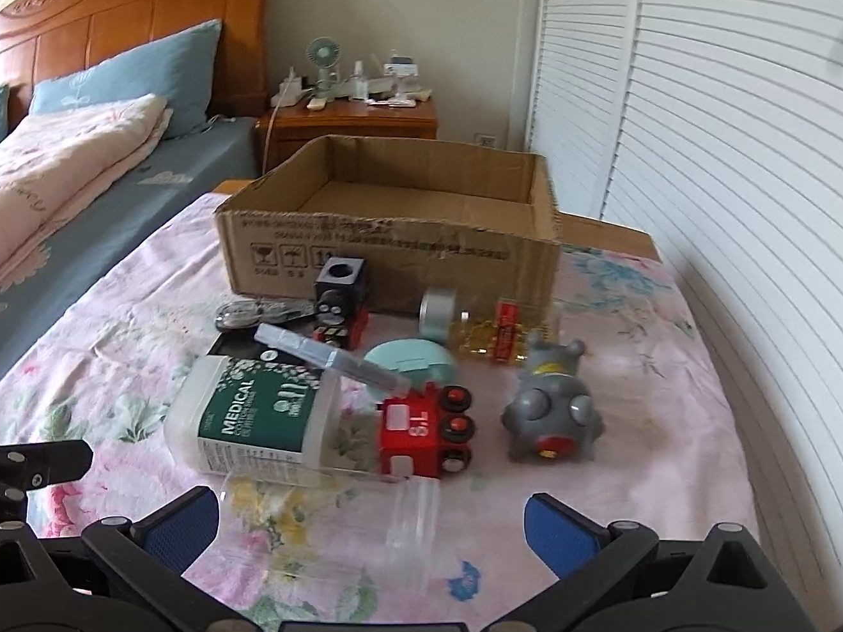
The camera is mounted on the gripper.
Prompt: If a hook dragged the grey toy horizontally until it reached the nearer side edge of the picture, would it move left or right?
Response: right

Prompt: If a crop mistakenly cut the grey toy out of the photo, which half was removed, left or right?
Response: right

